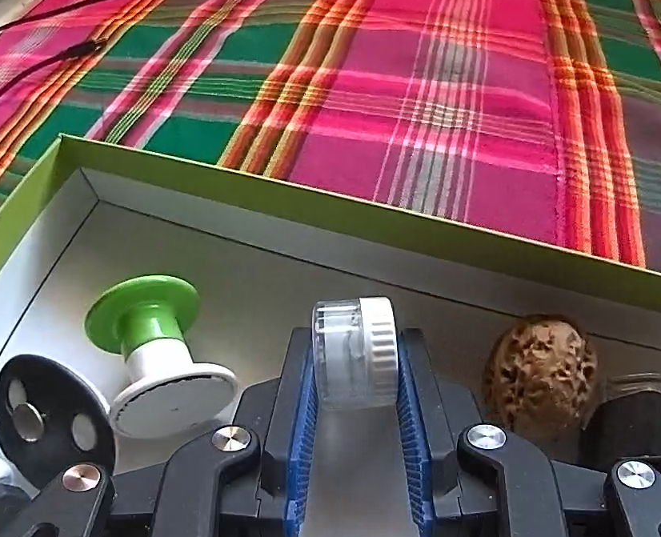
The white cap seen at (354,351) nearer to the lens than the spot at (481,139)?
yes

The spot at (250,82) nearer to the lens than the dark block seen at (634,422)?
no

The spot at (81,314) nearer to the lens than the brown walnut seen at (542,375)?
no

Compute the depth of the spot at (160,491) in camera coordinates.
approx. 6.9 centimetres

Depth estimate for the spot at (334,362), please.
approx. 11.0 centimetres

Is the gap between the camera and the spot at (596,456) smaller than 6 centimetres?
no

